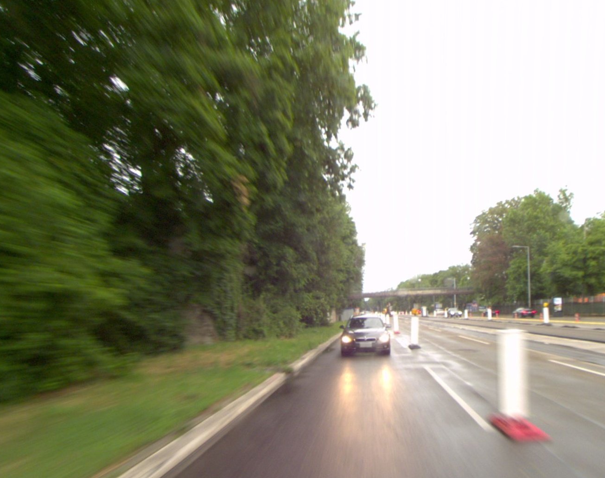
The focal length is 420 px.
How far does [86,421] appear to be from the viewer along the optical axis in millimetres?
6445

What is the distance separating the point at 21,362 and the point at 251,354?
7161mm

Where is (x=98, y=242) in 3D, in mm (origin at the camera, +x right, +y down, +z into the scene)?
(-4408, 189, 10398)

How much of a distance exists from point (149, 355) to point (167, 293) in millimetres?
1780

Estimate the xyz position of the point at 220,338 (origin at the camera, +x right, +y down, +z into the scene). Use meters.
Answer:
(-2.97, 3.80, 16.19)

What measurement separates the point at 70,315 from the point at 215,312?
8946 mm

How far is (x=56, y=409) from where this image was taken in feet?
23.3

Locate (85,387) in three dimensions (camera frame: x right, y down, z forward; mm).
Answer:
(-4122, 2929, 8581)

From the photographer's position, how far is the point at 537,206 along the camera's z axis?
6549cm

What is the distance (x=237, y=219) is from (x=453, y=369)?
7199mm

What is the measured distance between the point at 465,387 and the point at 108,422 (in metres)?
5.98

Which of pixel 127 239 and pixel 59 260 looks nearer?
pixel 59 260

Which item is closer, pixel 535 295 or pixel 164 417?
pixel 164 417

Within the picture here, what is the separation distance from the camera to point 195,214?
14.4 metres

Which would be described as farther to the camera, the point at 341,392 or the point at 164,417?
the point at 341,392

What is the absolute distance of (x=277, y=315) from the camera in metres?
22.3

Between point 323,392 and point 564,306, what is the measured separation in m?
56.5

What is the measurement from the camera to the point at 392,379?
344 inches

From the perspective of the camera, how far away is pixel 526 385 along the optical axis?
15.2 ft

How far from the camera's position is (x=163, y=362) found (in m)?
11.6

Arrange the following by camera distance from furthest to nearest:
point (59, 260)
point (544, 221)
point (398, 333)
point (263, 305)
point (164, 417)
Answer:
point (544, 221)
point (398, 333)
point (263, 305)
point (59, 260)
point (164, 417)

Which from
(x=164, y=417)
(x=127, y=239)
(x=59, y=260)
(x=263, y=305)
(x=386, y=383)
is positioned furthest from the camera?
(x=263, y=305)

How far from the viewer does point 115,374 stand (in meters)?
8.77
